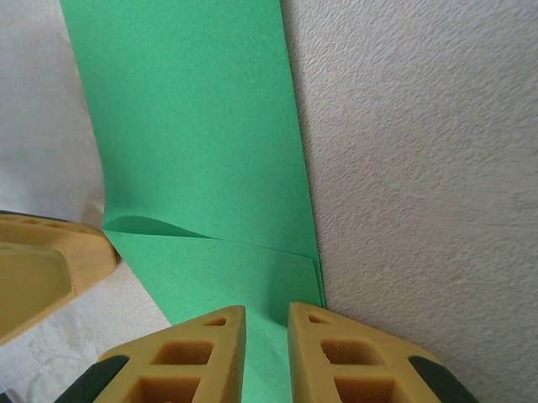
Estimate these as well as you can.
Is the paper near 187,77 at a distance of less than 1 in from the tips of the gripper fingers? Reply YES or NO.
NO

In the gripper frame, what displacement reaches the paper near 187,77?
left: 0.9 in, up: 2.4 in, forward: 1.3 in

